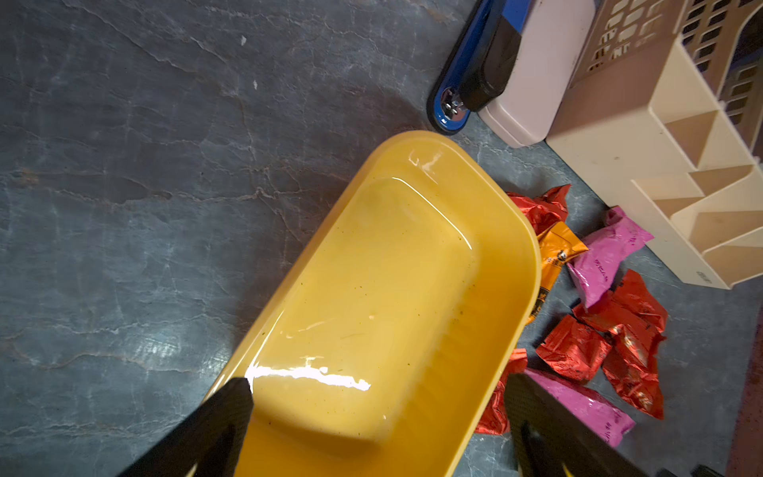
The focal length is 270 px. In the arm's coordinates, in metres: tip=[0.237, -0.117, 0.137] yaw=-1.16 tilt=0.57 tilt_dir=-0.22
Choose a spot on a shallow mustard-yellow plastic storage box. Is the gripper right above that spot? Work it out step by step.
Shallow mustard-yellow plastic storage box: pixel (372, 353)
Going straight down, the gripper lands at: (323, 302)
Offset right in the picture ~ 0.040 m
Offset up in the picture ~ -0.045 m
Picture right, in the arm's axes = (cos(yaw), sin(yaw)) = (cos(-1.16), sin(-1.16)) = (0.399, -0.917)
Picture up, in the arm's axes = (-sin(yaw), cos(yaw)) = (0.917, 0.399)
Move = offset right * picture right + offset up * picture up = 0.040 * (0.399, -0.917) + (-0.045) * (0.917, 0.399) = (-0.025, -0.055) m
Target = tip + move = (0.237, -0.117) + (-0.025, -0.055) = (0.212, -0.172) m
Length of the move = sqrt((-0.025)**2 + (-0.055)**2) = 0.060 m
Lined up (within 0.02 m)? 0.060 >= 0.02, so no
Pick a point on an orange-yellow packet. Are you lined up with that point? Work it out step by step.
Orange-yellow packet: pixel (560, 244)
Going straight down, the gripper lands at: (323, 302)
Offset right in the picture ~ 0.211 m
Offset up in the picture ~ 0.040 m
Picture right, in the arm's axes = (cos(yaw), sin(yaw)) = (cos(-1.16), sin(-1.16)) = (0.399, -0.917)
Picture up, in the arm's axes = (-sin(yaw), cos(yaw)) = (0.917, 0.399)
Move = offset right * picture right + offset up * picture up = 0.211 * (0.399, -0.917) + 0.040 * (0.917, 0.399) = (0.121, -0.178) m
Target = tip + move = (0.237, -0.117) + (0.121, -0.178) = (0.358, -0.295) m
Length of the move = sqrt(0.121**2 + (-0.178)**2) = 0.215 m
Lined up (within 0.02 m)? 0.215 >= 0.02, so no
